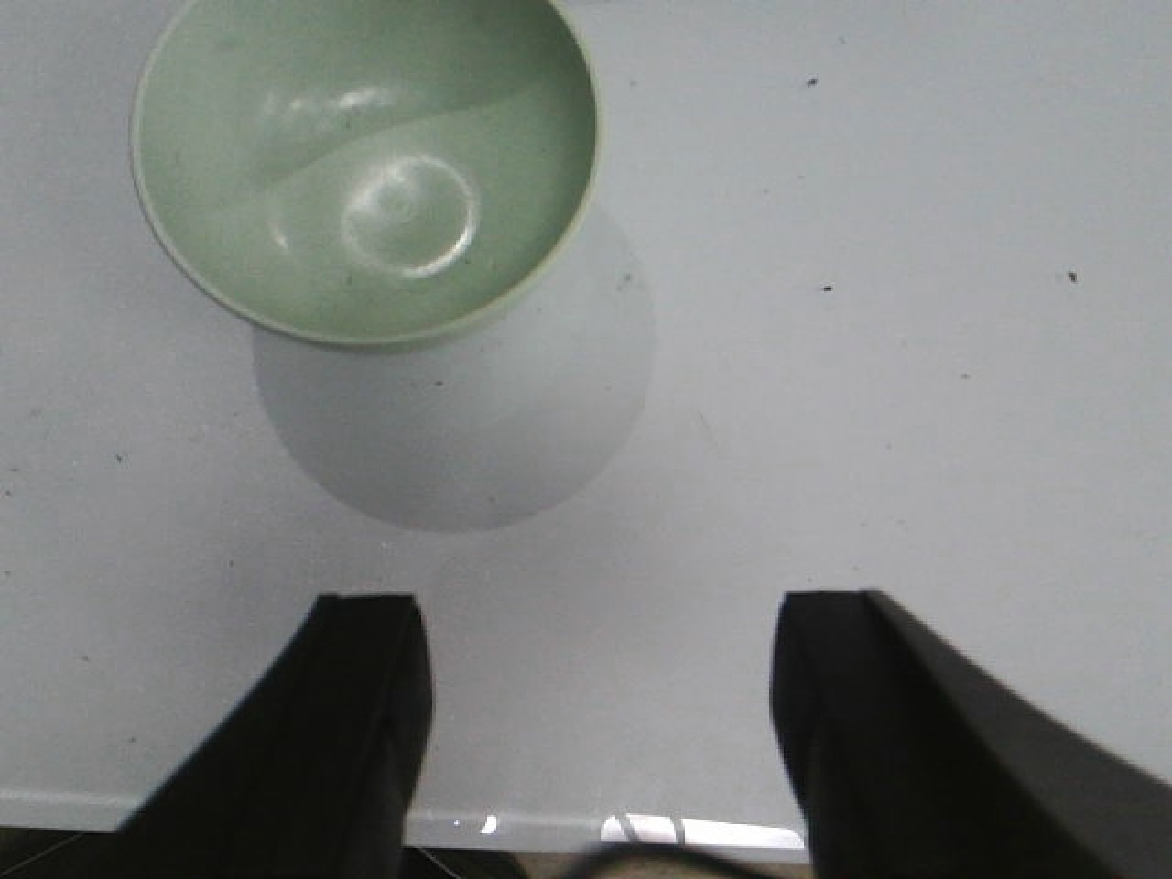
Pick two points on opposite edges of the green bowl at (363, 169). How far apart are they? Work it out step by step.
Physical size ≈ 13.2 cm
Opposite edges: (134, 173), (592, 173)
Size in the image = 592 − 134 = 458 px
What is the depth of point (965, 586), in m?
0.300
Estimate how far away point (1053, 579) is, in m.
0.302
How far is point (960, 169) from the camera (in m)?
0.338
